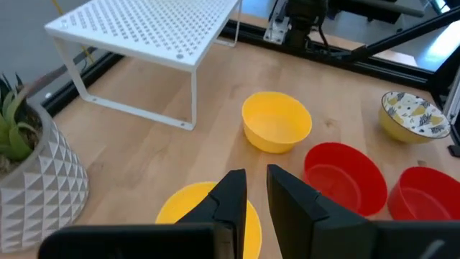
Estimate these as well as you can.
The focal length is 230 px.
From the current fingertip position, the plant pot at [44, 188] is reached by moving 19.0 centimeters to the left, 7.0 centimeters down and 9.1 centimeters forward.
The gripper-frame move from the fingertips to the matt white perforated metal rack at [162, 32] is 11.5 centimeters to the left, 7.7 centimeters up and 27.6 centimeters forward.
The forward offset of the yellow mini bowl at [277, 118] from the gripper's fingertips along the approach axis is 32.8 centimeters.
The horizontal offset in the image from the tool tip to the yellow mini bowl at [277, 118] is 7.4 centimeters to the right.
